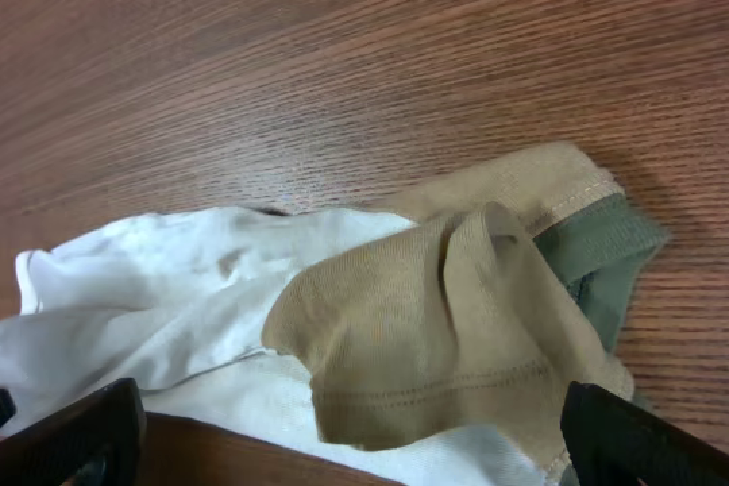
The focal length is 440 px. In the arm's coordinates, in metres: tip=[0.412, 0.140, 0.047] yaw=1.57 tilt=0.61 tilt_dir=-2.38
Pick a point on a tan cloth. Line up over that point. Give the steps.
Tan cloth: pixel (435, 328)
Spot straight below the gripper: (416, 361)
Offset right in the image ~ 0.005 m
Offset up in the image ~ 0.010 m
Image right, in the arm's axes = (cos(yaw), sin(yaw)) = (cos(1.57), sin(1.57)) = (0.001, 1.000)
Image up, in the arm's axes = (-sin(yaw), cos(yaw)) = (-1.000, 0.001)
Move = offset right * image right + offset up * image up = 0.005 * (0.001, 1.000) + 0.010 * (-1.000, 0.001) = (-0.010, 0.005) m
New position = tip + move = (0.412, 0.140) + (-0.010, 0.005) = (0.402, 0.145) m
Distance to move = sqrt((-0.010)**2 + 0.005**2) = 0.011 m
Lined up to begin with (within 0.02 m)? 0.011 < 0.02, so yes
